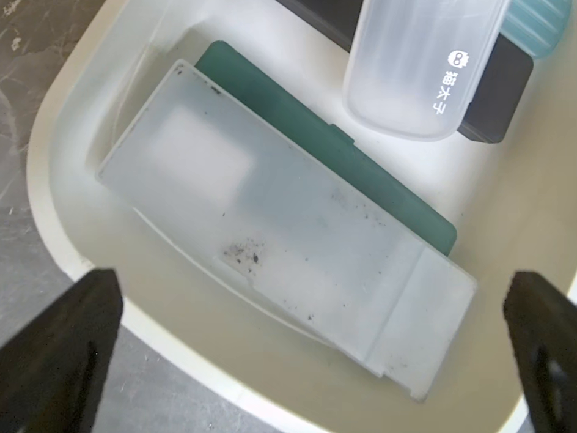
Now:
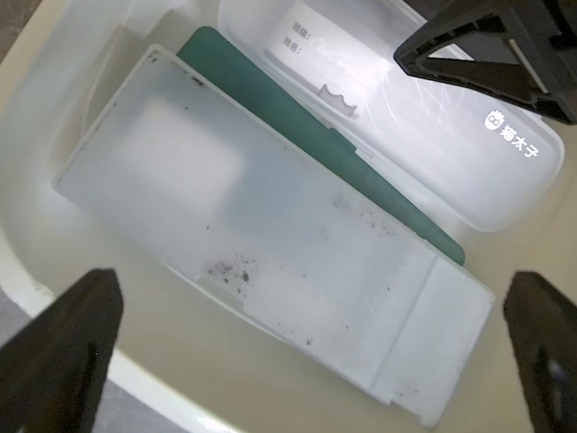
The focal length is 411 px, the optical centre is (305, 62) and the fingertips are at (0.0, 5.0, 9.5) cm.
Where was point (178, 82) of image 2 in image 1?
[199, 91]
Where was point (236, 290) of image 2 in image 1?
[247, 269]
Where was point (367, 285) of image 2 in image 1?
[362, 268]
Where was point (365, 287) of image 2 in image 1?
[359, 271]
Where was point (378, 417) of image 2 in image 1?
[371, 387]
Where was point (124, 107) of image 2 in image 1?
[154, 112]
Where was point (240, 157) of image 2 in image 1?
[251, 155]
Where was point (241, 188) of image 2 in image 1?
[253, 182]
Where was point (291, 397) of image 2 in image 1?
[294, 365]
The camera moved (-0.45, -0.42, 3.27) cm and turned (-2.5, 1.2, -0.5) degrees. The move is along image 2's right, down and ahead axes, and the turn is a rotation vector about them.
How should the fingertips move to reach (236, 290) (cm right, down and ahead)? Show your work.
In image 1: (247, 269)
Lens distortion: small
Without the rotation = (247, 269) rotated by (2.5, -1.2, 0.5) degrees = (238, 247)
Disparity in y = 247 - 290 = -43 px
Pixels from centre = 247 - 62 = 185 px
Depth = (focal length × move down - pixels from centre × move ahead) / disparity = (411 × (-0.42) - 185 × 3.27) / (-43) = (-172.62 - 604.95) / (-43) = -777.57 / (-43) = 18.1 cm
Right of the camera ≈ -3.1 cm
Down from the camera ≈ 9.4 cm
From the fingertips = (right, down, depth) - fingertips = (-3.1, 9.4, 18.1) - (0.0, 5.0, 9.5) = (-3.1, 4.4, 8.6) cm
Between the fingers? no
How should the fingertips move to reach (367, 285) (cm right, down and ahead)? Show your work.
In image 1: (362, 268)
Lens distortion: small
Without the rotation = (362, 268) rotated by (2.5, -1.2, 0.5) degrees = (350, 246)
Disparity in y = 246 - 285 = -39 px
Pixels from centre = 246 - 62 = 184 px
Depth = (focal length × move down - pixels from centre × move ahead) / disparity = (411 × (-0.42) - 184 × 3.27) / (-39) = (-172.62 - 601.68) / (-39) = -774.3 / (-39) = 19.9 cm
Right of the camera ≈ 3.0 cm
Down from the camera ≈ 10.1 cm
From the fingertips = (right, down, depth) - fingertips = (3.0, 10.1, 19.9) - (0.0, 5.0, 9.5) = (3.0, 5.1, 10.4) cm
Between the fingers? no
